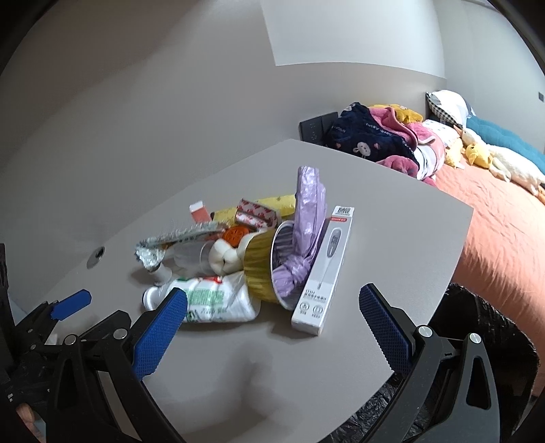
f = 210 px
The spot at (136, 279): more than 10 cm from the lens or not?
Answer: Yes.
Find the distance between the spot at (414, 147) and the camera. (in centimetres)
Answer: 46.3
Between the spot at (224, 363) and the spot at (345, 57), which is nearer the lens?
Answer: spot at (224, 363)
